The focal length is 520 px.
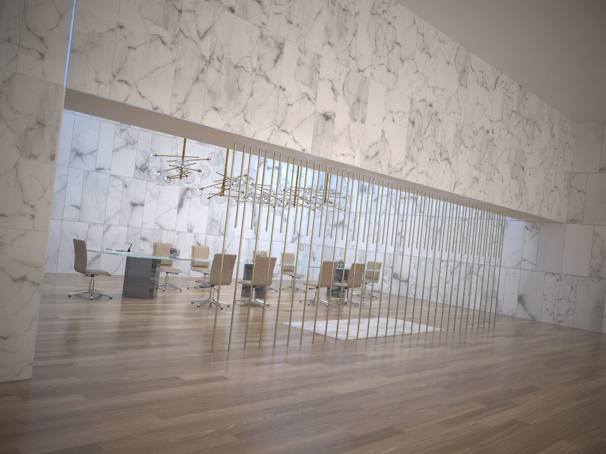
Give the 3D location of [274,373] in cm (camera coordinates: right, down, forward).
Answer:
(-30, 152, 543)

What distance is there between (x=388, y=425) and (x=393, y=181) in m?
4.85

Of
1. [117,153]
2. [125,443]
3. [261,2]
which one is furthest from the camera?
[117,153]

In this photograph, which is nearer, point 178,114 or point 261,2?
point 178,114

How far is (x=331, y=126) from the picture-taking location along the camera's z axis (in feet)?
22.4

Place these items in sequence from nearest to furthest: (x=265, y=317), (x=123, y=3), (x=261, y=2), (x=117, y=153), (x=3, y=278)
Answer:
(x=3, y=278) < (x=123, y=3) < (x=261, y=2) < (x=265, y=317) < (x=117, y=153)

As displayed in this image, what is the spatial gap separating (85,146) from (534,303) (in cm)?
1172

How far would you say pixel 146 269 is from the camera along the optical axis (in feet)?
31.8

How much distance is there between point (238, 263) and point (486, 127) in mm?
5924

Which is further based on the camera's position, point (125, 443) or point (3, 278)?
point (3, 278)

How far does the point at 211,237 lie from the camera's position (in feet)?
49.9

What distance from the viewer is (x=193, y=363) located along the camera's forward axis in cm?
548

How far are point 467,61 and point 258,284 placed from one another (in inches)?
220

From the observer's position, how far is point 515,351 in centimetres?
839

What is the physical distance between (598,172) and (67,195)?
1258cm

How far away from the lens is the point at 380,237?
16844mm

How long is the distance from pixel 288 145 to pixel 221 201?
5585mm

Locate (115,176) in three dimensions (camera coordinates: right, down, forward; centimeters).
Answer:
(-468, -126, 1310)

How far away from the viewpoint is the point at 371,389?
5247 mm

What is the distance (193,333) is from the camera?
707 cm

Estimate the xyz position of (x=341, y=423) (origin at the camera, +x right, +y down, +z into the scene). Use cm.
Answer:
(31, 156, 416)

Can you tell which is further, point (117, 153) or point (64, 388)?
point (117, 153)

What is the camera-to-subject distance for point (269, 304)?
10884 millimetres
